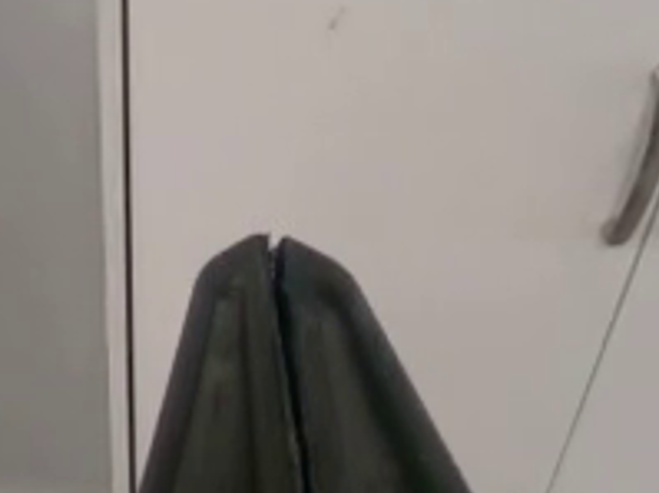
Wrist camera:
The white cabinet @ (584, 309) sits five hundred seventy-nine millimetres from the camera.
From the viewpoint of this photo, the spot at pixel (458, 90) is four hundred eighty-five millimetres away.
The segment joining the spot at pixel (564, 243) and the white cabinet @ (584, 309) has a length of forty-eight millimetres.
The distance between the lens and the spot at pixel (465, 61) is four hundred seventy-seven millimetres.
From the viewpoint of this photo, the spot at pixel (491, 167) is five hundred thirteen millimetres away.
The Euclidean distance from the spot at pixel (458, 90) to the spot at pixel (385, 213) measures sixty-nine millimetres.
